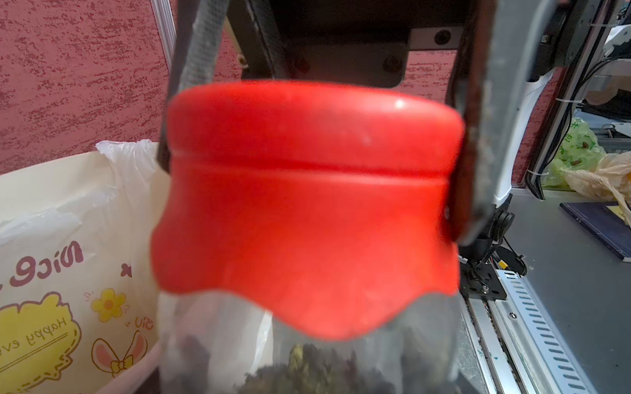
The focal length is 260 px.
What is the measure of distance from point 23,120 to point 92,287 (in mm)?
351

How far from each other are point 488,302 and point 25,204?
0.63m

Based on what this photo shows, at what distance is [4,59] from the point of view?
1.253 feet

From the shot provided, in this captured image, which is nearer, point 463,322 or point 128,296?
point 128,296

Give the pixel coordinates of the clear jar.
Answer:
(308, 365)

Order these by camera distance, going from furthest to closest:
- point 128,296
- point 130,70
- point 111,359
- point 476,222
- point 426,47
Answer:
point 130,70 → point 128,296 → point 111,359 → point 426,47 → point 476,222

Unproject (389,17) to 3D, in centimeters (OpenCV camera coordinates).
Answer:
(2.9, -6.6, 10.5)

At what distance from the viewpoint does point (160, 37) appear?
27.65 inches

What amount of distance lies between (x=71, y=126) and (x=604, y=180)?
117.9 centimetres

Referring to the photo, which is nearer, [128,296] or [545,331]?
[128,296]

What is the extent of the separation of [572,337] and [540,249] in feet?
0.65

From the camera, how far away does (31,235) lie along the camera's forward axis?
0.718 ft

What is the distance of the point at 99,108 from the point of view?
0.54m

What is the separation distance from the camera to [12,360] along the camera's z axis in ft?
0.64

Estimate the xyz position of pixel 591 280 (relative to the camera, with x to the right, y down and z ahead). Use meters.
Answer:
(0.504, 0.143, 0.512)

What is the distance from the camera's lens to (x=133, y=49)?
62.1 centimetres

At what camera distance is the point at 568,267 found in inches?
21.18

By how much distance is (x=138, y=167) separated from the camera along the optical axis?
0.861 ft
